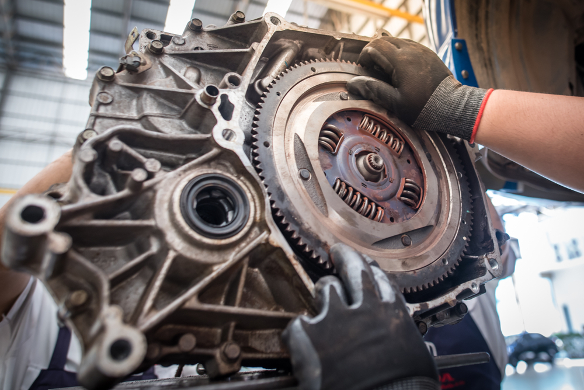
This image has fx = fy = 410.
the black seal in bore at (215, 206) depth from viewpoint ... 35.0 cm
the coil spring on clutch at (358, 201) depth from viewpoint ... 41.6 cm
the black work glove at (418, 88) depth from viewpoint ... 45.7 cm
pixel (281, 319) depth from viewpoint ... 31.8 cm
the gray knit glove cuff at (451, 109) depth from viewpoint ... 45.8 cm
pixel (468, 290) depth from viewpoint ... 41.9 cm
